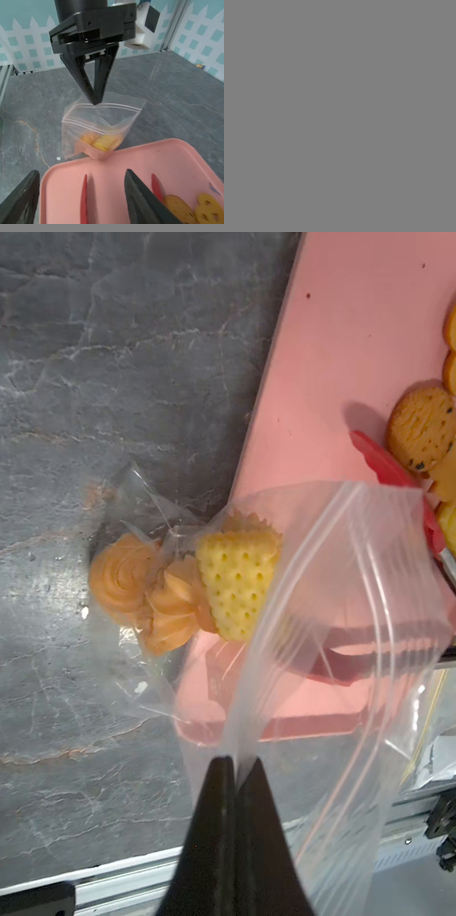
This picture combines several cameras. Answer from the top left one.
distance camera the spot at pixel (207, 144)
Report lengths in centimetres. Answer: 33.2 cm.
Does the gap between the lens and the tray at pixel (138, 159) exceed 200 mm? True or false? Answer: True.
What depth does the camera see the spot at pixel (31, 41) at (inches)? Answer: 16.5 in.
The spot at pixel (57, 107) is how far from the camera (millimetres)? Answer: 332 mm.
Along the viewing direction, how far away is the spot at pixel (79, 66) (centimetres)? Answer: 13.9 cm.
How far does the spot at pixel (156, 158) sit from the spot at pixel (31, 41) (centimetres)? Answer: 54.0 cm.
